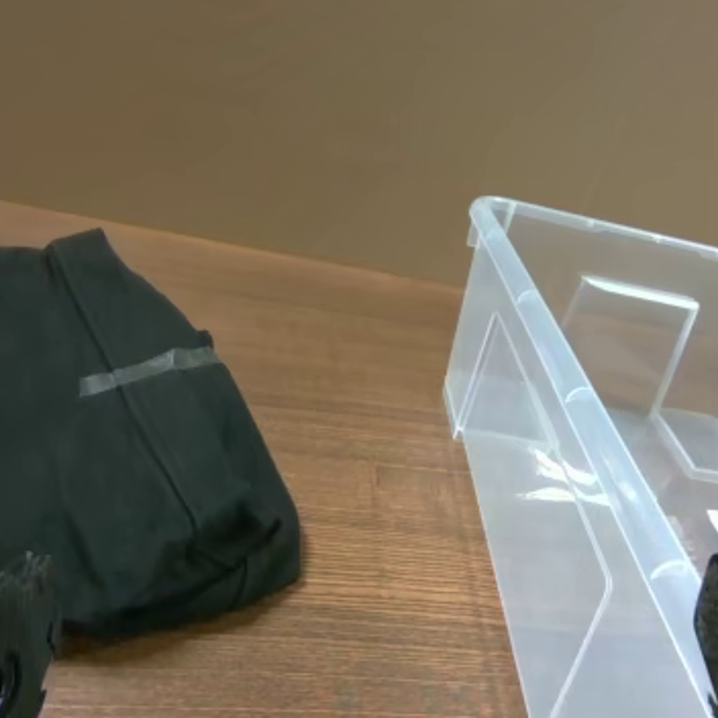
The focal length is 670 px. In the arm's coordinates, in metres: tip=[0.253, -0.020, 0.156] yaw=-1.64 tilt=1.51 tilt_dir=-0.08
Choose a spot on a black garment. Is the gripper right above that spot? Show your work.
Black garment: pixel (3, 464)
Spot straight below the gripper: below the picture
Gap right in the picture ≈ -0.129 m
Gap up in the picture ≈ 0.146 m
Picture right, in the arm's axes = (cos(yaw), sin(yaw)) = (cos(-1.64), sin(-1.64)) = (-0.069, -0.998)
Picture up, in the arm's axes = (-sin(yaw), cos(yaw)) = (0.998, -0.069)
Move = gap right × picture right + gap up × picture up = -0.129 × (-0.069, -0.998) + 0.146 × (0.998, -0.069) = (0.155, 0.119) m
Goal = tip + move = (0.253, -0.020) + (0.155, 0.119) = (0.408, 0.099) m
Length of the move = √(0.155² + 0.119²) = 0.195 m
Lined up (within 0.02 m)? 0.195 ≥ 0.02, so no
